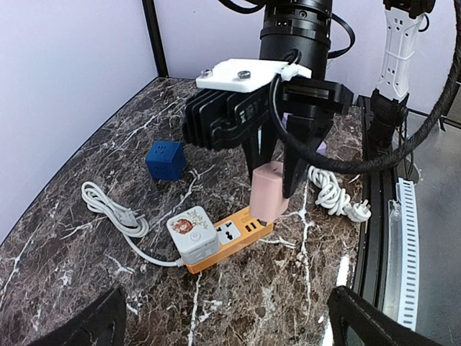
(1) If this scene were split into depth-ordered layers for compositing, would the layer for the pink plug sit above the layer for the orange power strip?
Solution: yes
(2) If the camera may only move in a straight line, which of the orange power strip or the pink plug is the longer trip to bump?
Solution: the orange power strip
